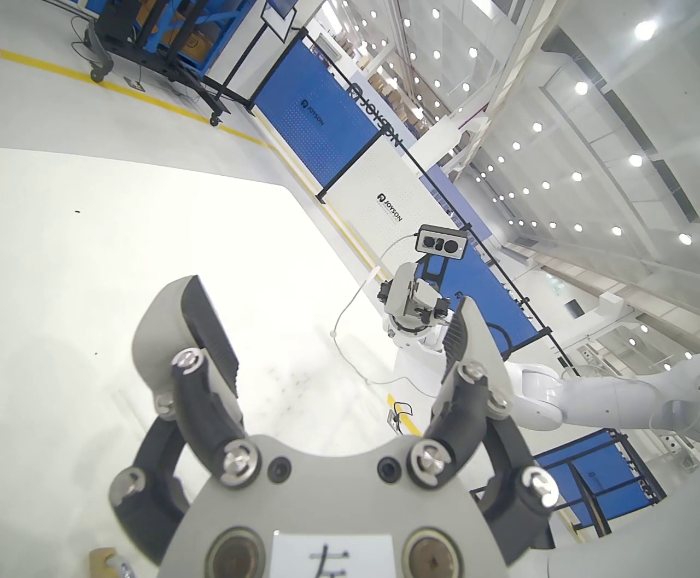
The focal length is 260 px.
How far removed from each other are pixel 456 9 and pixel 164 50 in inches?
200.30

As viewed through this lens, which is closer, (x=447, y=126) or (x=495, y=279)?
(x=495, y=279)

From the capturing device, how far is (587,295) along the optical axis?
536.7 cm

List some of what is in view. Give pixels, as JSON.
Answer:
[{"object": "lock", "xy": [106, 560]}]

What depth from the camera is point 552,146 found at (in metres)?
4.989

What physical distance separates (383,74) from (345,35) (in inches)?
48.08

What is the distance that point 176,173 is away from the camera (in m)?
0.427

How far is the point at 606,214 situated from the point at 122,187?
7376 millimetres

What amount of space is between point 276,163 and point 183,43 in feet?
4.235

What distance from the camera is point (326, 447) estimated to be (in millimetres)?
360

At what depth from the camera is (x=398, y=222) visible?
303.9 cm

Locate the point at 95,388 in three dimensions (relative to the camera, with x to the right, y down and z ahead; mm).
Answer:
(-203, 83, 204)

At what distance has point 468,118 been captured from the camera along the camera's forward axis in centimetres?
523.6

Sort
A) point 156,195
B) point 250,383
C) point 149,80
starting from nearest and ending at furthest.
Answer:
point 250,383, point 156,195, point 149,80

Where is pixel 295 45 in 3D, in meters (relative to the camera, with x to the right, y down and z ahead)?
(-0.503, -2.730, 2.778)

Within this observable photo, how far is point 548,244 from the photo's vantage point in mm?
6688

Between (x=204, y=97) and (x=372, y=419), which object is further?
(x=204, y=97)

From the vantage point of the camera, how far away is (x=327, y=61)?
9.486 ft
